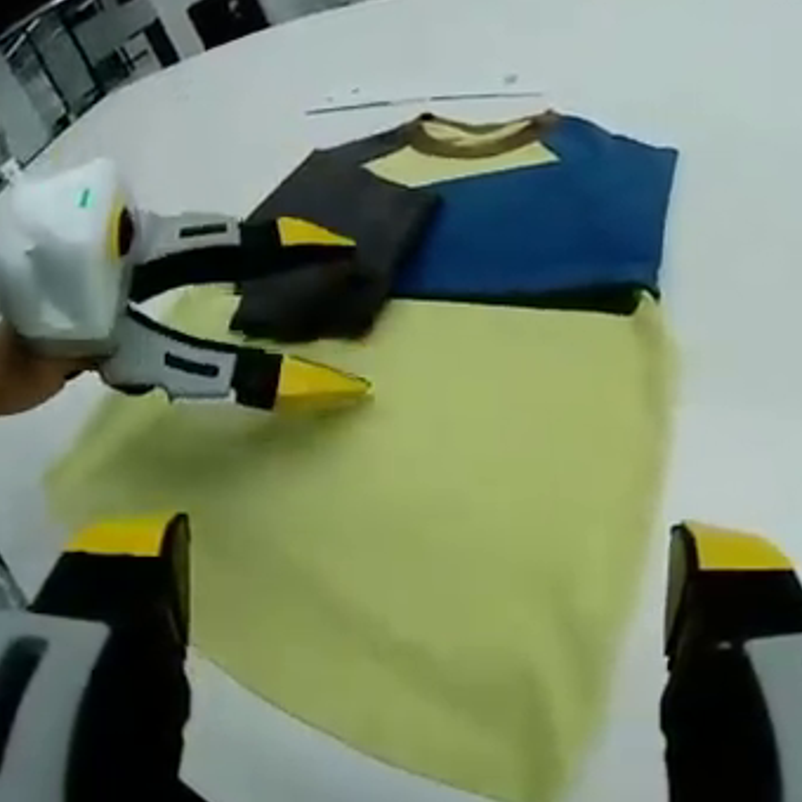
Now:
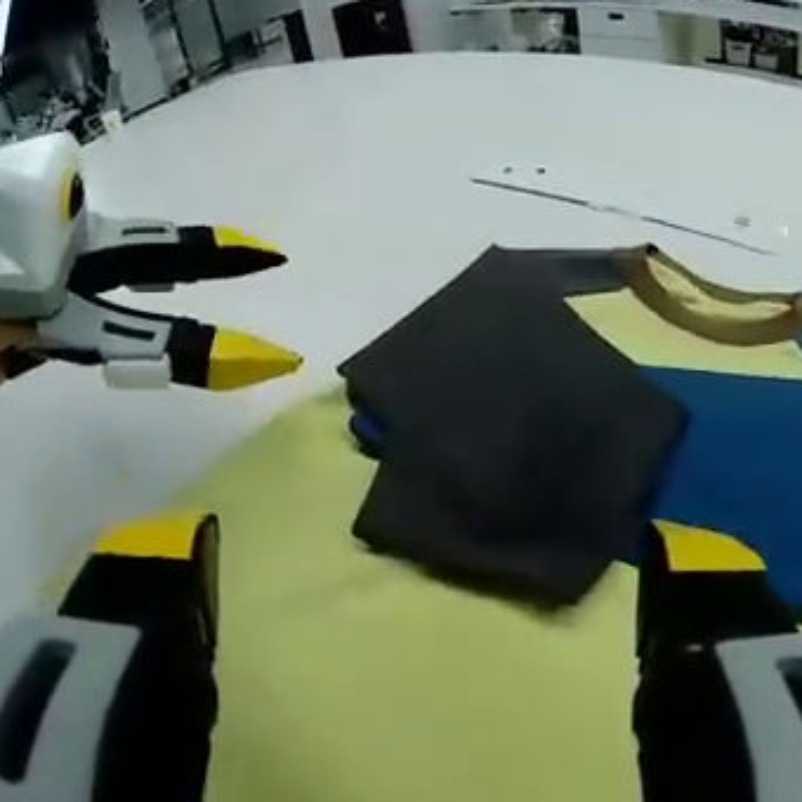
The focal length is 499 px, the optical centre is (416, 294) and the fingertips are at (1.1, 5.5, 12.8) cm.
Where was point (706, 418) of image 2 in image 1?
[464, 204]
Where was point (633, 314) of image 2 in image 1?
[411, 160]
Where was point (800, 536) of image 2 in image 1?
[547, 255]
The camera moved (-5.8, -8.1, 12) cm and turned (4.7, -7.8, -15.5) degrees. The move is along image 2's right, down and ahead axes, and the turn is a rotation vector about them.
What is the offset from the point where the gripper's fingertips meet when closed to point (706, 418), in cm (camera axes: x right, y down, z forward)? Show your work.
Match in image 1: (464, 204)
Lens distortion: too large to triangulate
Estimated depth ≈ 21.4 cm
Right of the camera ≈ 14.5 cm
Down from the camera ≈ 6.2 cm
Offset = (right, down, depth) - fingertips = (14.5, 6.2, 21.4) - (1.1, 5.5, 12.8) = (13.4, 0.7, 8.6) cm
Between the fingers? no
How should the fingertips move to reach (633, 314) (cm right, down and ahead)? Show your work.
Match in image 1: (411, 160)
Lens distortion: too large to triangulate
Estimated depth ≈ 28.6 cm
Right of the camera ≈ 13.3 cm
Down from the camera ≈ 1.2 cm
Offset = (right, down, depth) - fingertips = (13.3, 1.2, 28.6) - (1.1, 5.5, 12.8) = (12.2, -4.3, 15.8) cm
Between the fingers? no
